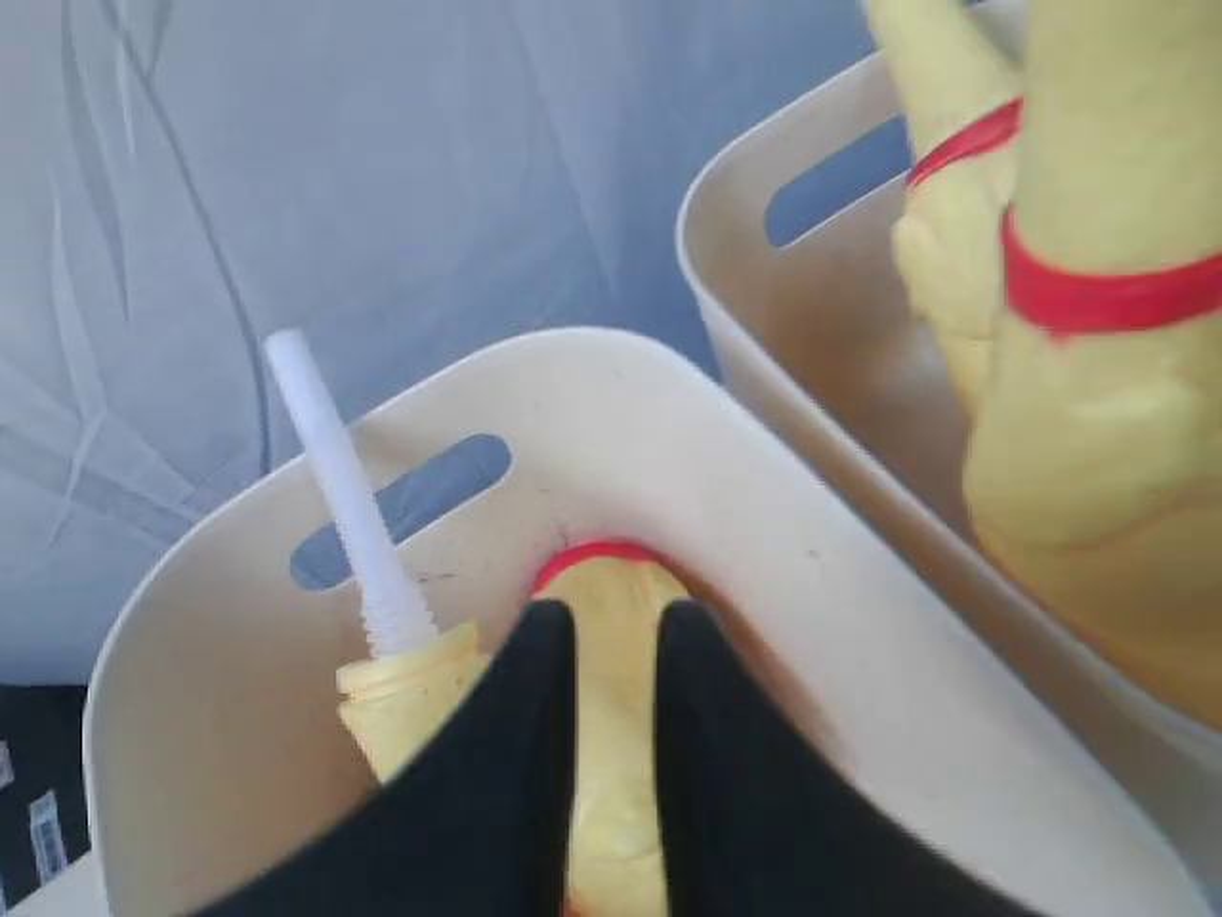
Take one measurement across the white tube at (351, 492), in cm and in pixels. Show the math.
True size ≈ 9.9 cm
Endpoints: (294, 330), (407, 651)
Apparent size = √((407 - 294)² + (651 - 330)²) = 340 px
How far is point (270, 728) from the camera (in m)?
0.282
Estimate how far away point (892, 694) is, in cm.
23.5
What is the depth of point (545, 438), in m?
0.308
